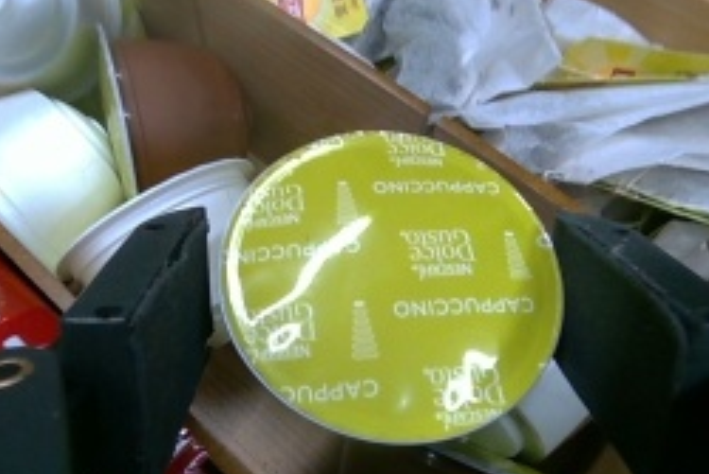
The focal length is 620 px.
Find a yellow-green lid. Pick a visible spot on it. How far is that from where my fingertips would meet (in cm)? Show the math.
Where the fingertips would meet: at (370, 259), depth ≈ 11.4 cm
Yellow-green lid: at (395, 296), depth ≈ 8.1 cm
Forward = object depth − fingertip depth = 8.1 − 11.4 = -3.3 cm
Right of the fingertips ≈ 0.1 cm
Down from the fingertips ≈ 0.3 cm
Distance = √(forward² + right² + down²) = √((-3.3)² + 0.1² + 0.3²) = 3.3 cm
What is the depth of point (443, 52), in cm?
14.1
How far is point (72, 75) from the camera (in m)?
0.151
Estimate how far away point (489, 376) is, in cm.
7.7
